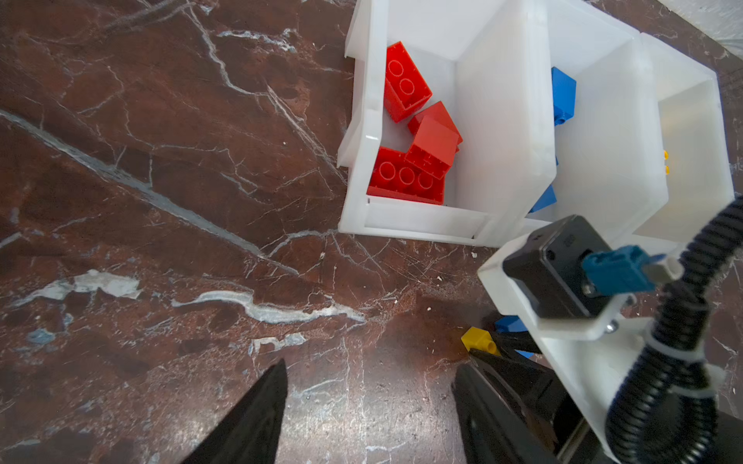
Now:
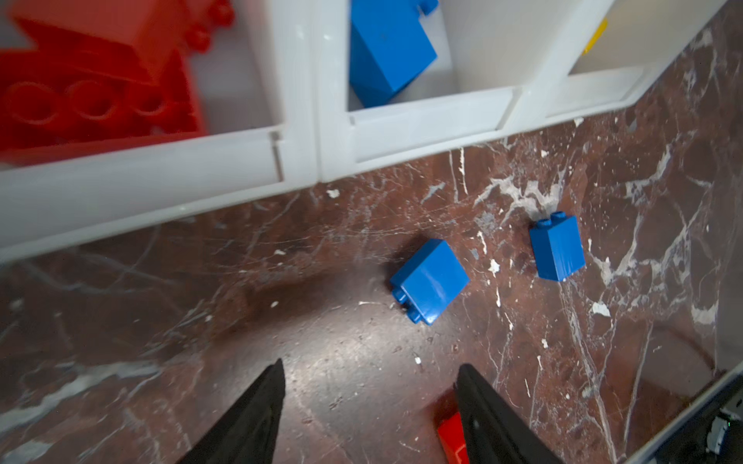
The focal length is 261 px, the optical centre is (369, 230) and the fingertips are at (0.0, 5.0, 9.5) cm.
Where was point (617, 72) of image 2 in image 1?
[662, 241]
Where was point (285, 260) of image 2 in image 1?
[440, 284]
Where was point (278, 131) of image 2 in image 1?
[490, 216]
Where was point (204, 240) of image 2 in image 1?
[406, 255]
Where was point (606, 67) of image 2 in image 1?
[655, 237]
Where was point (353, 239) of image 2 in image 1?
[478, 287]
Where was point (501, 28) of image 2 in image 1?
[595, 197]
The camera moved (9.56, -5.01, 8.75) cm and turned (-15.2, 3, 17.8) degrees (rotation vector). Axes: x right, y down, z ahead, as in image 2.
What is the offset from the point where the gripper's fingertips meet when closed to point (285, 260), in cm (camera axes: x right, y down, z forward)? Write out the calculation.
Same point in image 1: (440, 284)
Lens distortion: small
Corrected for the turn = (440, 284) rotated by (15.2, -3, -17.8) degrees = (427, 193)
Parallax in x = 427 − 285 = 142 px
Pixels from centre = 427 − 369 = 58 px
Depth = (focal length × move right − pixels from centre × move ahead) / parallax = (261 × 9.56 − 58 × 8.75) / 142 = (2495.16 − 507.5) / 142 = 1987.66 / 142 = 14.0 cm
Right of the camera = (x − centre x) × depth / focal length = (285 − 369) × 14.0 / 261 = -4.5 cm
Down from the camera = (y − centre y) × depth / focal length = (260 − 230) × 14.0 / 261 = 1.6 cm
From the fingertips = (right, down, depth) − fingertips = (-4.5, 1.6, 14.0) − (0.0, 5.0, 9.5) = (-4.5, -3.4, 4.5) cm
Would closing now pinch that exact spot? no
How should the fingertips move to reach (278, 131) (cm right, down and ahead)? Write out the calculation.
Same point in image 1: (490, 216)
Lens distortion: small
Corrected for the turn = (490, 216) rotated by (15.2, -3, -17.8) degrees = (460, 109)
Parallax in x = 460 − 278 = 182 px
Pixels from centre = 460 − 369 = 91 px
Depth = (focal length × move right − pixels from centre × move ahead) / parallax = (261 × 9.56 − 91 × 8.75) / 182 = (2495.16 − 796.25) / 182 = 1698.91 / 182 = 9.3 cm
Right of the camera ≈ -3.3 cm
Down from the camera ≈ -3.3 cm
From the fingertips = (right, down, depth) − fingertips = (-3.3, -3.3, 9.3) − (0.0, 5.0, 9.5) = (-3.3, -8.3, -0.2) cm
Would closing now pinch that exact spot? no
